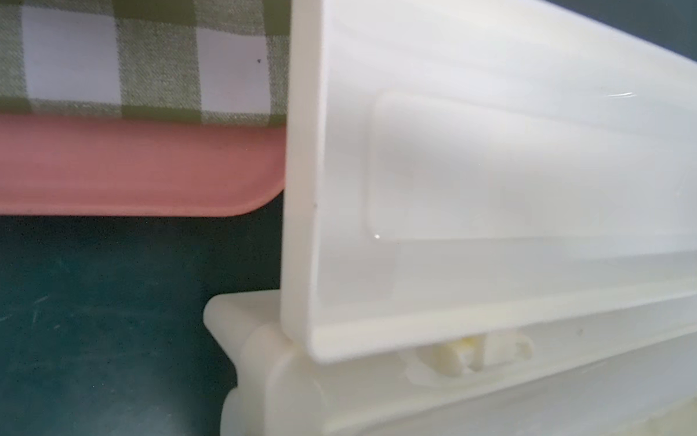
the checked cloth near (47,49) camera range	0.102 meters
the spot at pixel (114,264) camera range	0.119 meters
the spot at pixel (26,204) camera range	0.100 meters
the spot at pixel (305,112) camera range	0.071 meters
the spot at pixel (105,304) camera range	0.118 meters
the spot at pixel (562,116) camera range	0.109 meters
